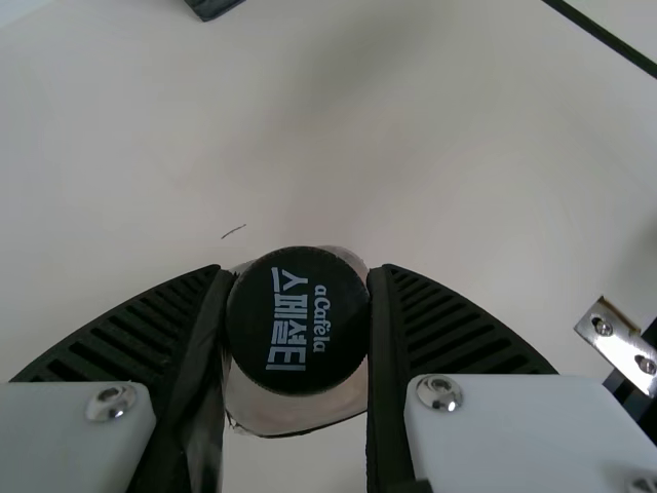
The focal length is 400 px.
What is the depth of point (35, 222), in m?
0.33
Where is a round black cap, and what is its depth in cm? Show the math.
Pixel: (298, 317)
Edges: (297, 247), (297, 393)
Apparent size = 393 - 247 = 146 px
Actual size ~ 3.9 cm
Distance from the camera = focal length * actual size / apparent size = 400 * 3.9 / 146 = 10.7 cm
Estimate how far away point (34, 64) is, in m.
0.38
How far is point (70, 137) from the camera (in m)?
0.35
